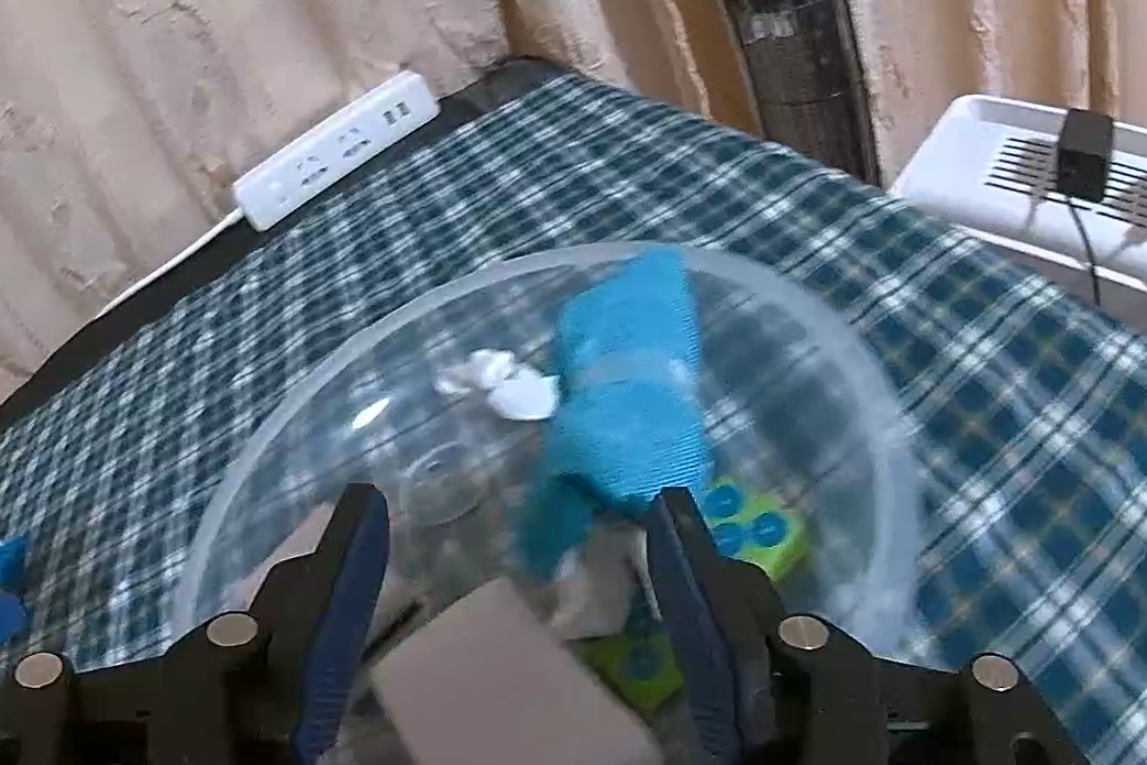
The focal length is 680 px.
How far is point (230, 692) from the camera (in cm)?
6.5
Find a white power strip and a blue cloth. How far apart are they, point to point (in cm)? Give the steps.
White power strip: pixel (398, 106), depth ≈ 55.0 cm
Blue cloth: pixel (624, 434), depth ≈ 15.6 cm
Gap in the image plane ≈ 24.3 cm
Depth gap = 55.0 - 15.6 = 39.4 cm
Distance = sqrt(gap in the image plane^2 + depth gap^2) = sqrt(24.3^2 + 39.4^2) = 46.3 cm
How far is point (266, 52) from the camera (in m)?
0.510
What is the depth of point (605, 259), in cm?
24.3
